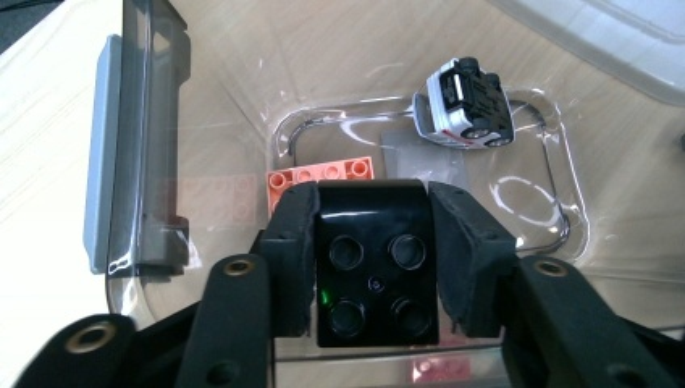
true distance the black four-stud plastic brick at x=375, y=272 to point x=281, y=290: 2.7 cm
more remote of point x=243, y=291 and point x=365, y=304: Point x=365, y=304
lens-to-black four-stud plastic brick at x=375, y=272 distance: 9.2 cm
